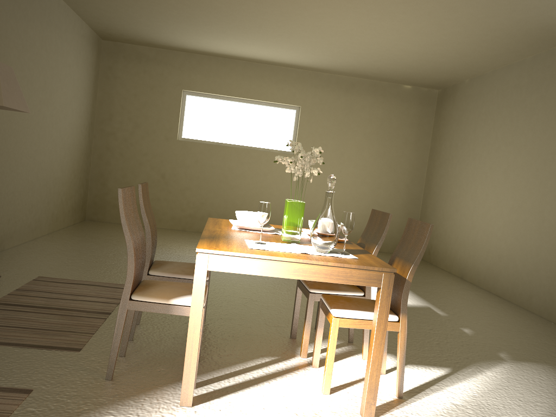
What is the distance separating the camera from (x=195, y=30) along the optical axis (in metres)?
6.65

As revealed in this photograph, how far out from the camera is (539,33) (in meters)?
5.12

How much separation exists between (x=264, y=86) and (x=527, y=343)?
5732 mm

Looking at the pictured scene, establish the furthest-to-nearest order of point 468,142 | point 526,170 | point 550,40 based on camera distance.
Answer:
point 468,142 > point 526,170 > point 550,40

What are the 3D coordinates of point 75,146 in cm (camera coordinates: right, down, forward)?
(-301, -92, 714)

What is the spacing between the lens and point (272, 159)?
8340 millimetres

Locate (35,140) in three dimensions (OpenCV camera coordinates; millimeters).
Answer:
(-2855, -794, 5658)

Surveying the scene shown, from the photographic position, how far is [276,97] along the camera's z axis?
8252 mm

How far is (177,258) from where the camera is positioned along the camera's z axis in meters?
5.90

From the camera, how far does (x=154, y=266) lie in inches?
126

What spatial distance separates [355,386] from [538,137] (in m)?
4.19

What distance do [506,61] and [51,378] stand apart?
20.5 ft

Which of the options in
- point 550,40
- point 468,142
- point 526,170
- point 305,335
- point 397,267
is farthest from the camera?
point 468,142

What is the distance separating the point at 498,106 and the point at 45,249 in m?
6.03

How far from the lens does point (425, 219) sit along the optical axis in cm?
842

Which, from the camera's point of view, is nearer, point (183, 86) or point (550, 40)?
point (550, 40)

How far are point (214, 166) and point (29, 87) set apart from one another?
341 cm

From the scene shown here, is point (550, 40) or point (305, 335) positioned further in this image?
point (550, 40)

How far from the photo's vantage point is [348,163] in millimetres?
8483

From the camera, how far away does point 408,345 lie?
12.2ft

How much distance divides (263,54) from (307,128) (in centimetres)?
152

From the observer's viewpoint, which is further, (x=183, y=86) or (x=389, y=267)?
(x=183, y=86)

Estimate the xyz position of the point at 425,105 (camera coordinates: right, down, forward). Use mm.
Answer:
(2621, -1823, 8531)
